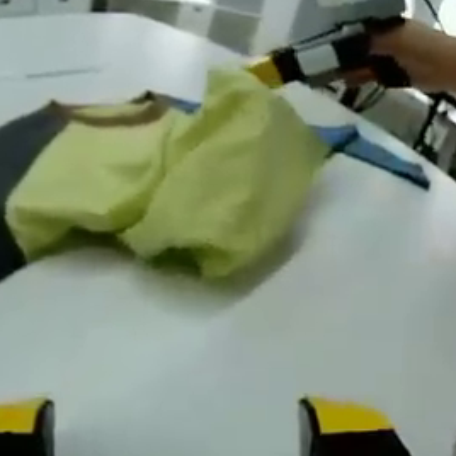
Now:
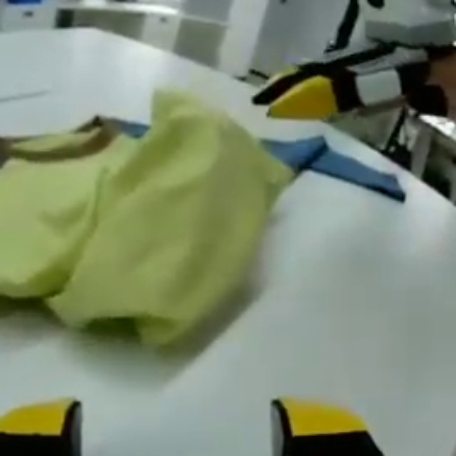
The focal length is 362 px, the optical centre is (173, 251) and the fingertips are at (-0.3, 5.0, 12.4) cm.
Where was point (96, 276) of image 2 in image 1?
[166, 215]
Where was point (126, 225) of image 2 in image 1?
[191, 175]
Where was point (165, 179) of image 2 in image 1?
[226, 138]
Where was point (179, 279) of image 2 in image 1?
[240, 220]
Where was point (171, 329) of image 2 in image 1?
[230, 262]
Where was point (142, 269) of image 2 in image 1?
[208, 209]
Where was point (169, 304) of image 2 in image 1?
[230, 239]
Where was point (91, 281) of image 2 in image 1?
[161, 219]
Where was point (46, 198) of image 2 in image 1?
[112, 153]
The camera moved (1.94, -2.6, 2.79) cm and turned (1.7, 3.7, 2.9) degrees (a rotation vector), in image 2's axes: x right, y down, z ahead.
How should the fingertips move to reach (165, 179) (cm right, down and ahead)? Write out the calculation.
Match in image 1: (226, 138)
Lens distortion: small
Corrected for the turn = (226, 138) rotated by (-1.7, -3.7, -2.9) degrees = (197, 149)
Disparity in x = 197 - 165 = 32 px
Pixels from centre = 197 - 173 = 24 px
Depth = (focal length × move right - pixels from centre × move ahead) / disparity = (362 × 1.94 - 24 × 2.79) / 32 = (702.28 - 66.96) / 32 = 635.32 / 32 = 19.9 cm
Right of the camera = (x - centre x) × depth / focal length = (165 - 173) × 19.9 / 362 = -0.4 cm
Down from the camera = (y - centre y) × depth / focal length = (179 - 251) × 19.9 / 362 = -4.0 cm
Offset = (right, down, depth) - fingertips = (-0.4, -4.0, 19.9) - (-0.3, 5.0, 12.4) = (-0.1, -9.0, 7.5) cm
Between the fingers? no
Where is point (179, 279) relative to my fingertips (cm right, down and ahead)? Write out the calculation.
Match in image 1: (240, 220)
Lens distortion: small
Corrected for the turn = (240, 220) rotated by (-1.7, -3.7, -2.9) degrees = (215, 228)
Disparity in y = 228 - 279 = -51 px
Pixels from centre = 228 - 251 = -23 px
Depth = (focal length × move down - pixels from centre × move ahead) / disparity = (362 × (-2.6) - (-23) × 2.79) / (-51) = (-941.2 - (-64.17)) / (-51) = -877.03 / (-51) = 17.2 cm
Right of the camera = (x - centre x) × depth / focal length = (179 - 173) × 17.2 / 362 = 0.3 cm
Down from the camera = (y - centre y) × depth / focal length = (279 - 251) × 17.2 / 362 = 1.3 cm
Offset = (right, down, depth) - fingertips = (0.3, 1.3, 17.2) - (-0.3, 5.0, 12.4) = (0.6, -3.7, 4.8) cm
Between the fingers? no
